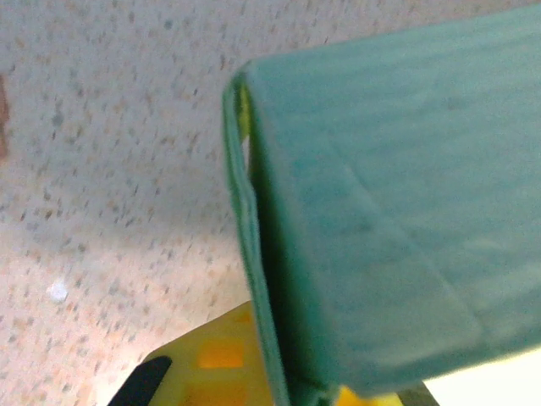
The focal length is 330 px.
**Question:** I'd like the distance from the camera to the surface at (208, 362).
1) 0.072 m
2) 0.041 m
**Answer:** 1

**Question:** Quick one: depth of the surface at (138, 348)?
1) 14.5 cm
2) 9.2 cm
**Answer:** 1

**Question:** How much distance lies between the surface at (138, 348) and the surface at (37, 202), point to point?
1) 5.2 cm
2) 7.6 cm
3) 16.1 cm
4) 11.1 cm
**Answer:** 2

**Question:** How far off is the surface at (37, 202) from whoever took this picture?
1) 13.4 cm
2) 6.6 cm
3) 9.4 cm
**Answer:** 1

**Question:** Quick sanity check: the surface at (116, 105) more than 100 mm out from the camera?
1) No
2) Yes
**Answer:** 2

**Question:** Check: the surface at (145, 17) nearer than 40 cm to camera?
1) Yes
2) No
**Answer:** 1

